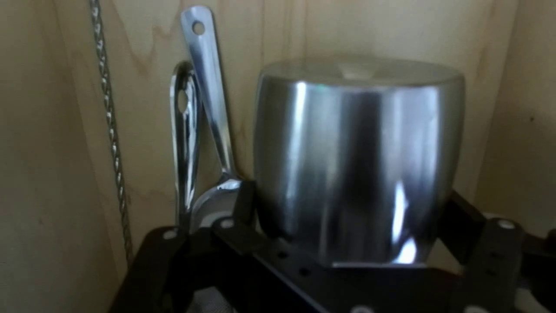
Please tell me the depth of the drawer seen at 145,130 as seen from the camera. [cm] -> 19.4
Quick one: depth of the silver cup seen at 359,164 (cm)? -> 11.1
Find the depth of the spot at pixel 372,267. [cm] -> 9.6
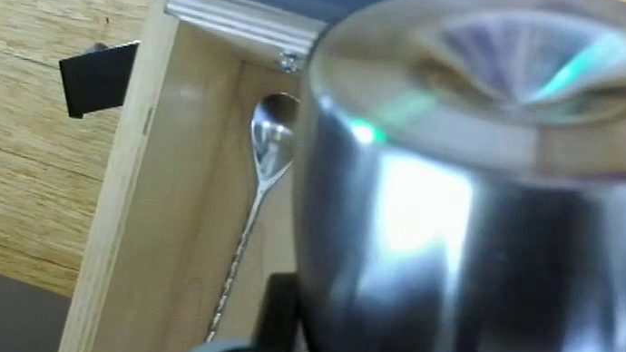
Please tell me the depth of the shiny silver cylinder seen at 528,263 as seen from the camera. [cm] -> 10.4
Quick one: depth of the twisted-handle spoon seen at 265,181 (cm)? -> 31.6
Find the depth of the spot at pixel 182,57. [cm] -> 24.7
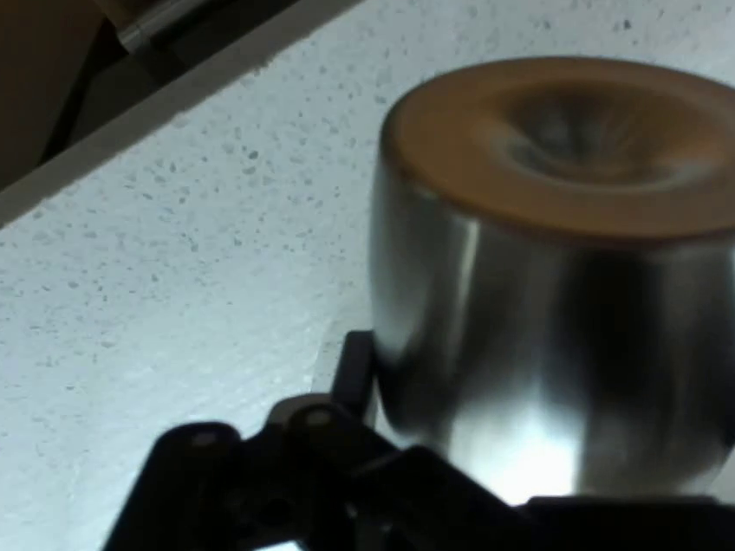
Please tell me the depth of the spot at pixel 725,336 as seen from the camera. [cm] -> 10.2
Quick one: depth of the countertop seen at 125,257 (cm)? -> 25.6
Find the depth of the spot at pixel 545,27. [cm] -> 22.3
